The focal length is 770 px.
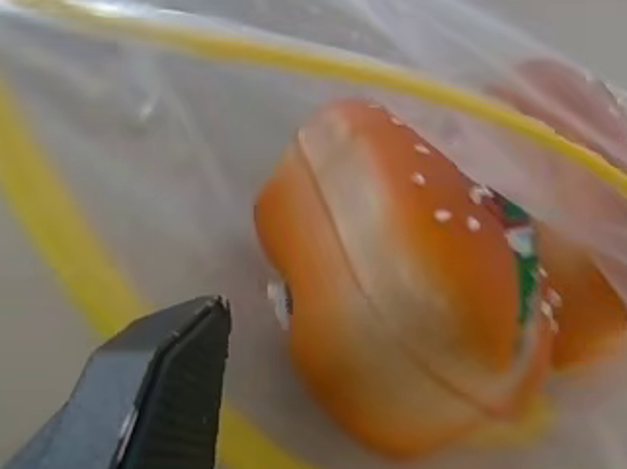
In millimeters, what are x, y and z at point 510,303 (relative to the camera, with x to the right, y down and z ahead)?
(33, 12, 128)

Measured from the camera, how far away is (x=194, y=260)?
6.49 inches

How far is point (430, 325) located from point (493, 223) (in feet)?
0.080

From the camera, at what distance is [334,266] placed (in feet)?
0.450

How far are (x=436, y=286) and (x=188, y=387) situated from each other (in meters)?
0.054

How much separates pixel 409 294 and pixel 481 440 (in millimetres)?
41

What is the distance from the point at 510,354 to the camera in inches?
5.00

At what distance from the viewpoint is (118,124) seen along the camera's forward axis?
174 millimetres

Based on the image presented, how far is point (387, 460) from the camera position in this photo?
0.466 ft

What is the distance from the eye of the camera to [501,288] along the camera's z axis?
5.03 inches

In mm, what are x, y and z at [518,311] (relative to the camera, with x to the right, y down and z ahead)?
(35, 13, 129)

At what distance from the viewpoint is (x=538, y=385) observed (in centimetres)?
13.4

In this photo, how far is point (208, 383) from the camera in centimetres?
9.1

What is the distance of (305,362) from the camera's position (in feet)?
0.468

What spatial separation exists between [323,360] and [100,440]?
75mm

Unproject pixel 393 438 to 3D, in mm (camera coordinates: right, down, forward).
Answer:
(14, 37, 137)
